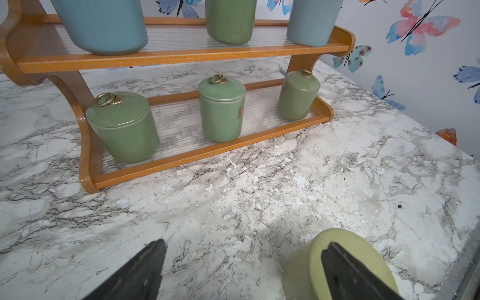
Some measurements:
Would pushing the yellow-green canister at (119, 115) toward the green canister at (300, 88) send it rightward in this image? yes
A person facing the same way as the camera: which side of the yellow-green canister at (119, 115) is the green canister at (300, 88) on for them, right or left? right
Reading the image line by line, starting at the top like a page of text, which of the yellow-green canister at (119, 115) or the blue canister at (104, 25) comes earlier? the blue canister
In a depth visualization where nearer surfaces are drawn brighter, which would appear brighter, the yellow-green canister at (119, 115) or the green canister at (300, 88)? the yellow-green canister
